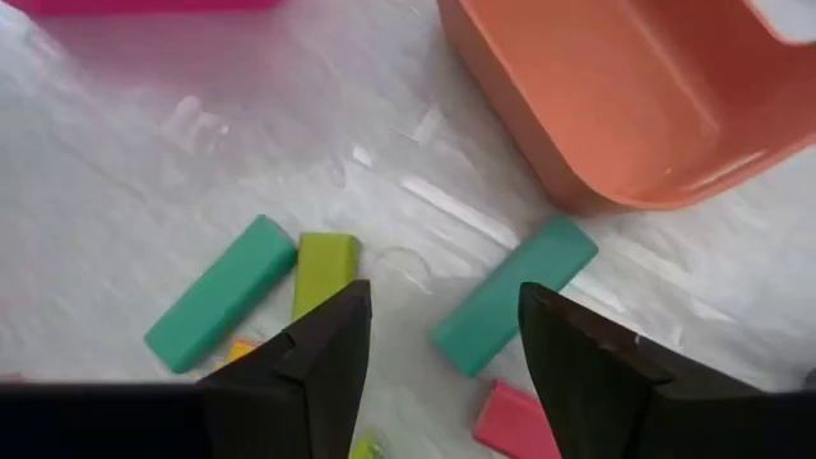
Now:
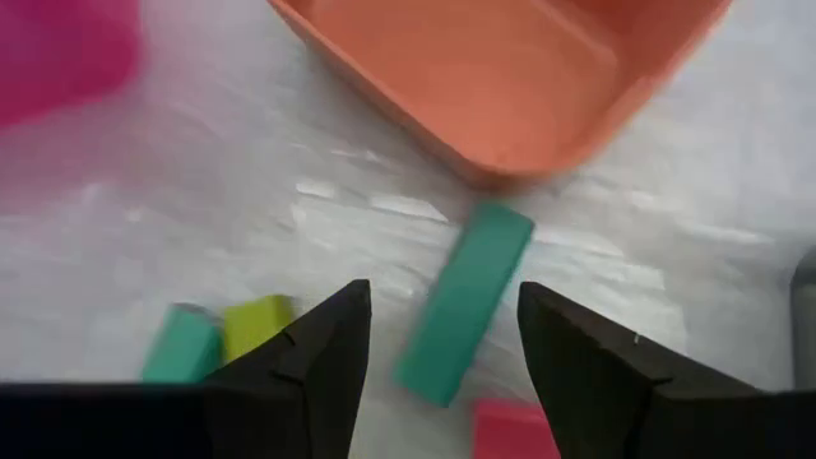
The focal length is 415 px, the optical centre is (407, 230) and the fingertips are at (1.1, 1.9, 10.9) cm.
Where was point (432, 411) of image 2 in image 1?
[459, 378]
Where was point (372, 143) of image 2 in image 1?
[471, 130]
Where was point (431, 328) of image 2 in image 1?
[476, 309]
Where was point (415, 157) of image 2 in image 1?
[506, 156]
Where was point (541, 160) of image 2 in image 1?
[621, 194]
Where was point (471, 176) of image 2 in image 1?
[554, 188]
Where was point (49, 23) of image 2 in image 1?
out of view
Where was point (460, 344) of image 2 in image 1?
[498, 331]
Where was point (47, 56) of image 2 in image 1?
out of view
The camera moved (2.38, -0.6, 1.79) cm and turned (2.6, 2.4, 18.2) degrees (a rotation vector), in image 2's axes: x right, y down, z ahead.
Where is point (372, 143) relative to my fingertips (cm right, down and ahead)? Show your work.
In image 1: (471, 130)
Lens distortion: small
With the camera's turn undone = (471, 130) rotated by (-2.6, -2.4, -18.2) degrees = (422, 138)
Disparity in x = 422 - 372 = 50 px
Pixels from centre = 422 - 407 = 15 px
Depth = (focal length * move right - pixels from centre * move ahead) / disparity = (415 * 2.38 - 15 * 1.79) / 50 = (987.7 - 26.85) / 50 = 960.85 / 50 = 19.2 cm
Right of the camera = (x - centre x) * depth / focal length = (372 - 407) * 19.2 / 415 = -1.6 cm
Down from the camera = (y - centre y) * depth / focal length = (143 - 230) * 19.2 / 415 = -4.0 cm
Offset = (right, down, depth) - fingertips = (-1.6, -4.0, 19.2) - (1.1, 1.9, 10.9) = (-2.7, -5.9, 8.3) cm
Is that point where the fingertips would close? no
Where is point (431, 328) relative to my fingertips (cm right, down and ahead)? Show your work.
In image 1: (476, 309)
Lens distortion: small
With the camera's turn undone = (476, 309) rotated by (-2.6, -2.4, -18.2) degrees = (483, 305)
Disparity in x = 483 - 431 = 52 px
Pixels from centre = 483 - 407 = 76 px
Depth = (focal length * move right - pixels from centre * move ahead) / disparity = (415 * 2.38 - 76 * 1.79) / 52 = (987.7 - 136.04) / 52 = 851.66 / 52 = 16.4 cm
Right of the camera = (x - centre x) * depth / focal length = (431 - 407) * 16.4 / 415 = 0.9 cm
Down from the camera = (y - centre y) * depth / focal length = (328 - 230) * 16.4 / 415 = 3.9 cm
Offset = (right, down, depth) - fingertips = (0.9, 3.9, 16.4) - (1.1, 1.9, 10.9) = (-0.2, 2.0, 5.5) cm
Is that point where the fingertips would close? no
